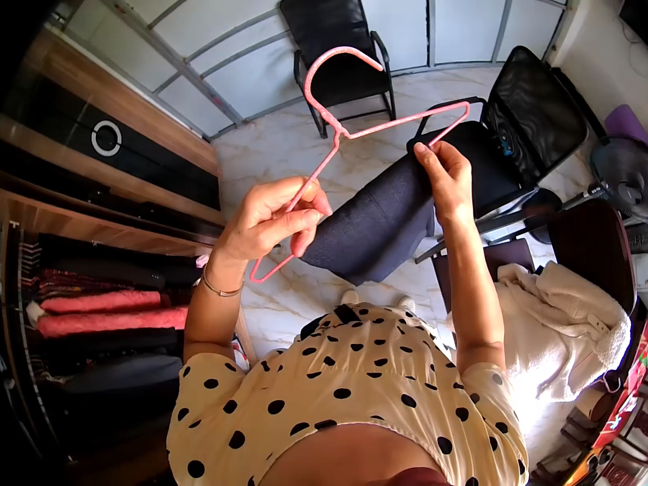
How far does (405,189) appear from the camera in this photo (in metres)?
0.32

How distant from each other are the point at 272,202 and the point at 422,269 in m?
1.27

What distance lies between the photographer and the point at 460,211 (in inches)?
10.96

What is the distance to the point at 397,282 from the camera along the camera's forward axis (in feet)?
4.41

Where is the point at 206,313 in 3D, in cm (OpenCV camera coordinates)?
(-16.3, 9.5, 30.5)

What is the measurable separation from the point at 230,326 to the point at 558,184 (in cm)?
203.3

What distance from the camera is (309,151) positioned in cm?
170.0

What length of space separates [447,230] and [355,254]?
0.509ft

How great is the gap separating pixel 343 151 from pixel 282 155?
0.49 m

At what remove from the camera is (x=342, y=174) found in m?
1.60

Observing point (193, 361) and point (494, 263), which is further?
point (494, 263)

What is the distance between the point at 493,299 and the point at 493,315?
2.5cm

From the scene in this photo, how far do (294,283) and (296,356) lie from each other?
1.27 m

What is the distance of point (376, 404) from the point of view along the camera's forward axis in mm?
200

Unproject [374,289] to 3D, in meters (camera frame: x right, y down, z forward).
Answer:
(0.281, 0.258, 1.349)

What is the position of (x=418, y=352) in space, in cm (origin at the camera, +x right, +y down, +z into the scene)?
(12.9, 15.4, 30.3)

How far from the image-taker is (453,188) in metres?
0.27

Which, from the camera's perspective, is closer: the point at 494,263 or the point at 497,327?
the point at 497,327

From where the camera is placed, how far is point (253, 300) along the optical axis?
164.5 centimetres

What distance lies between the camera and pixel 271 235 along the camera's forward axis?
0.24m
